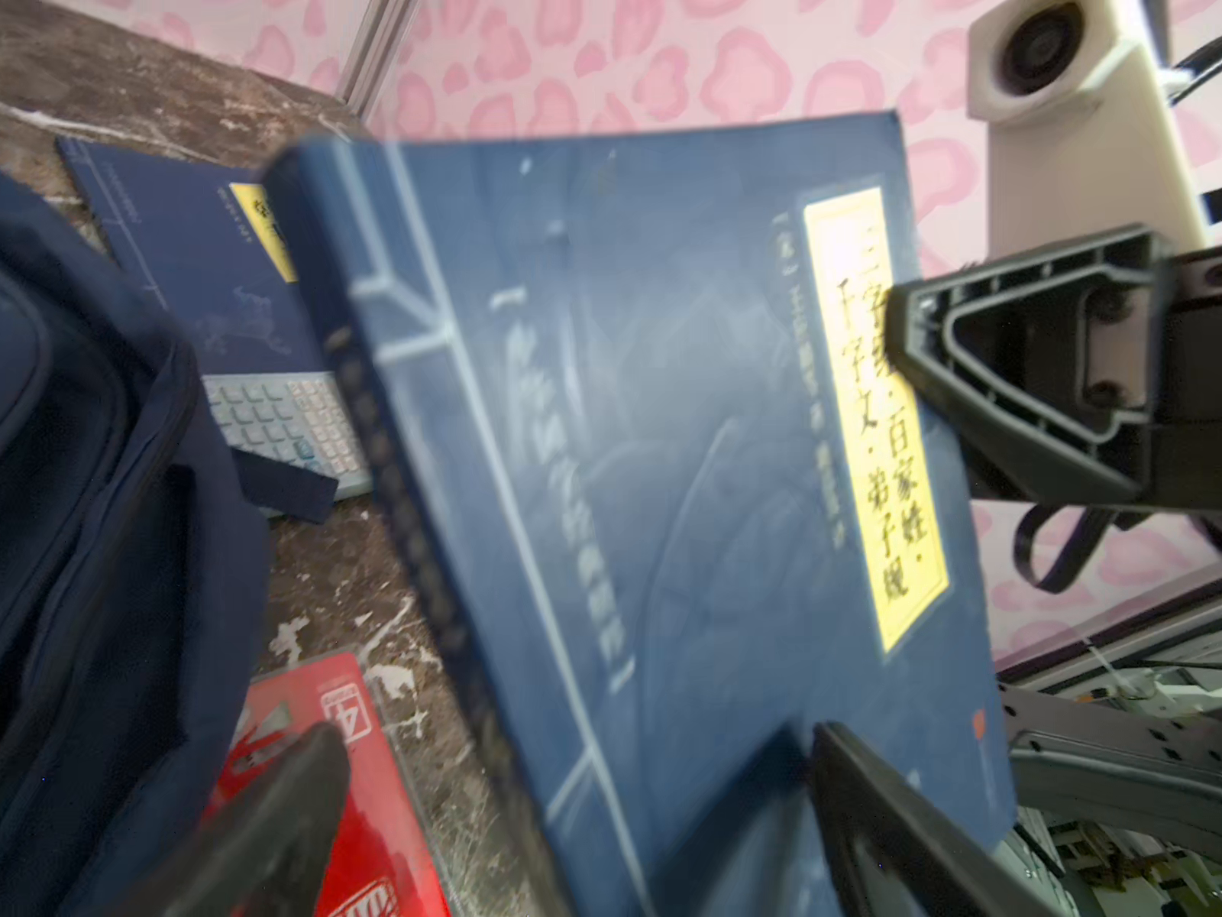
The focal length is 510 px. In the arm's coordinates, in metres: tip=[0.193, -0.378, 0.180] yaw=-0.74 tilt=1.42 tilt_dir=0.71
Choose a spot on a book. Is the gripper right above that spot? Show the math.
Book: pixel (670, 488)
Where the gripper would land: (568, 754)
Error right in the picture ≈ -0.016 m, ignoring height (the point only appears right of the landing spot because of the viewpoint)
Error up in the picture ≈ 0.016 m
Picture right, in the arm's axes = (cos(yaw), sin(yaw)) = (cos(-0.74), sin(-0.74)) = (0.738, -0.674)
Picture up, in the arm's axes = (-sin(yaw), cos(yaw)) = (0.674, 0.738)
Move = error right * picture right + error up * picture up = -0.016 * (0.738, -0.674) + 0.016 * (0.674, 0.738) = (-0.001, 0.023) m
Target = tip + move = (0.193, -0.378) + (-0.001, 0.023) = (0.192, -0.355) m
Distance to move = sqrt((-0.001)^2 + 0.023^2) = 0.023 m
Lined up (within 0.02 m)? 0.023 >= 0.02, so no
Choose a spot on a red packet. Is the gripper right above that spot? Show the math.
Red packet: pixel (380, 880)
Where the gripper would land: (568, 754)
Error right in the picture ≈ 0.034 m, ignoring height (the point only appears left of the landing spot because of the viewpoint)
Error up in the picture ≈ 0.022 m, ignoring height (the point only appears below the landing spot because of the viewpoint)
Picture right, in the arm's axes = (cos(yaw), sin(yaw)) = (cos(-0.74), sin(-0.74)) = (0.738, -0.674)
Picture up, in the arm's axes = (-sin(yaw), cos(yaw)) = (0.674, 0.738)
Move = error right * picture right + error up * picture up = 0.034 * (0.738, -0.674) + 0.022 * (0.674, 0.738) = (0.040, -0.007) m
Target = tip + move = (0.193, -0.378) + (0.040, -0.007) = (0.233, -0.385) m
Distance to move = sqrt(0.040^2 + (-0.007)^2) = 0.041 m
Lined up (within 0.02 m)? 0.041 >= 0.02, so no
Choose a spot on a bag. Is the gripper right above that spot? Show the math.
Bag: pixel (14, 766)
Where the gripper would land: (568, 754)
Error right in the picture ≈ -0.083 m
Error up in the picture ≈ 0.011 m, ignoring height (the point only appears below the landing spot because of the viewpoint)
Picture right, in the arm's axes = (cos(yaw), sin(yaw)) = (cos(-0.74), sin(-0.74)) = (0.738, -0.674)
Picture up, in the arm's axes = (-sin(yaw), cos(yaw)) = (0.674, 0.738)
Move = error right * picture right + error up * picture up = -0.083 * (0.738, -0.674) + 0.011 * (0.674, 0.738) = (-0.054, 0.064) m
Target = tip + move = (0.193, -0.378) + (-0.054, 0.064) = (0.139, -0.314) m
Distance to move = sqrt((-0.054)^2 + 0.064^2) = 0.084 m
Lined up (within 0.02 m)? 0.084 >= 0.02, so no
